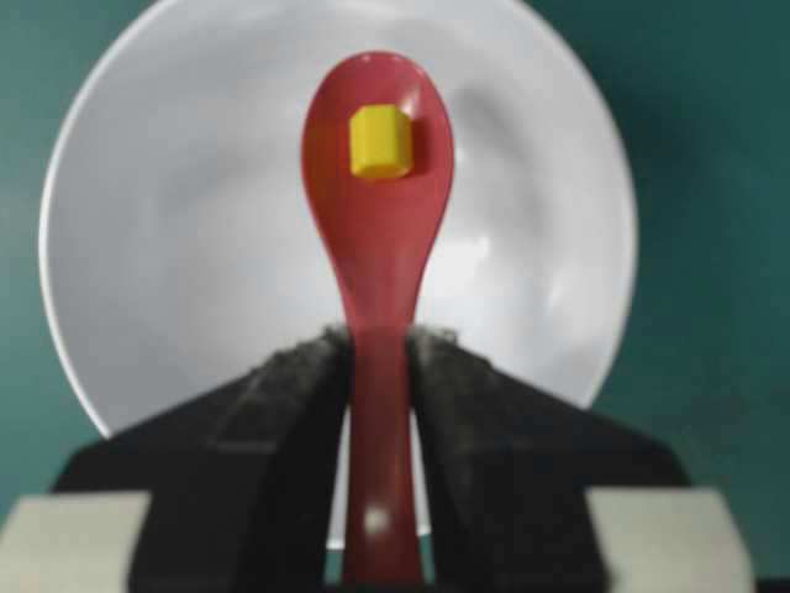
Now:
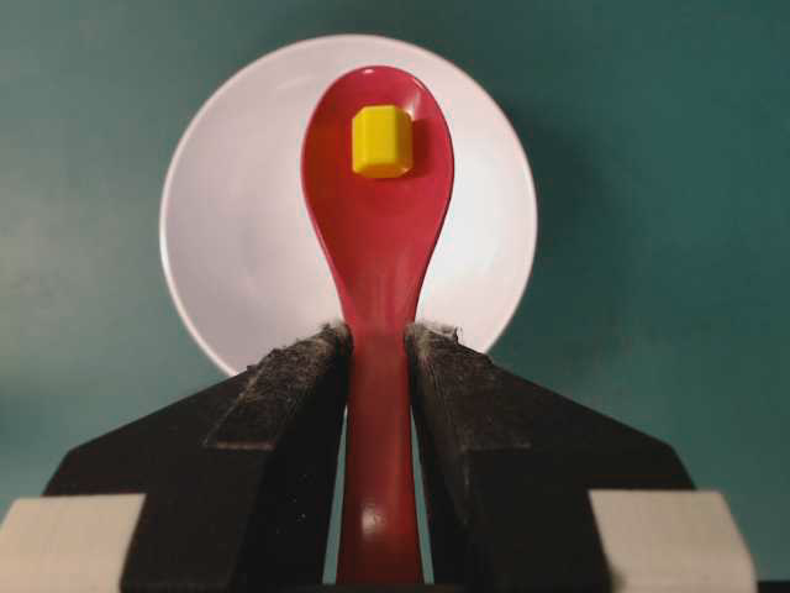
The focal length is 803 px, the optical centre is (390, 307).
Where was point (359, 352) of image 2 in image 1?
moved
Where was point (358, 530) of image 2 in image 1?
moved
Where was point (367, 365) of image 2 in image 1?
moved
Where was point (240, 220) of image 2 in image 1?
[176, 230]
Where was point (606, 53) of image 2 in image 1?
out of view
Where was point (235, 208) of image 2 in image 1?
[167, 213]
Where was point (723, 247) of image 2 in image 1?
out of view
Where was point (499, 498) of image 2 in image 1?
on the gripper
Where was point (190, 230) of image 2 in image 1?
[93, 253]
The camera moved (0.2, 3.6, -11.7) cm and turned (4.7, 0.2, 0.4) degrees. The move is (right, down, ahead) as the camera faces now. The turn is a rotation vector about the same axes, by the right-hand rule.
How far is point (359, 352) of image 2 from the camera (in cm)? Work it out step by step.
In image 1: it moved, so can't triangulate
Depth by eye ≈ 14.3 cm
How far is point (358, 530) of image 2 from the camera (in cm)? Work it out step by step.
In image 1: it moved, so can't triangulate
Depth by eye ≈ 12.5 cm
